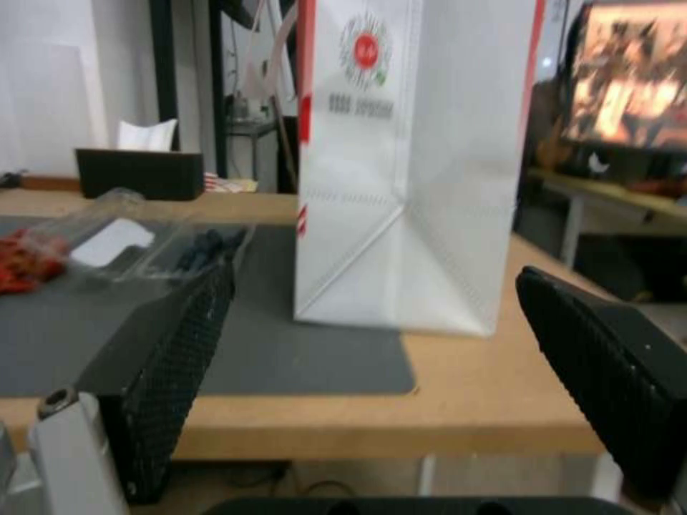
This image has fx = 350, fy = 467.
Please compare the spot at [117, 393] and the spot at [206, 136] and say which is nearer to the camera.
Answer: The spot at [117, 393].
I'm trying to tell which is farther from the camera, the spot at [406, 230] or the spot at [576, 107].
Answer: The spot at [576, 107].
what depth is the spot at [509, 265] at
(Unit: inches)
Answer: Approx. 19.8 inches.
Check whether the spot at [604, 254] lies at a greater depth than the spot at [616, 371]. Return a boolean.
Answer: True
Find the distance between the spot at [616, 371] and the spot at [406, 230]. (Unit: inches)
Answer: Approx. 9.6 inches.
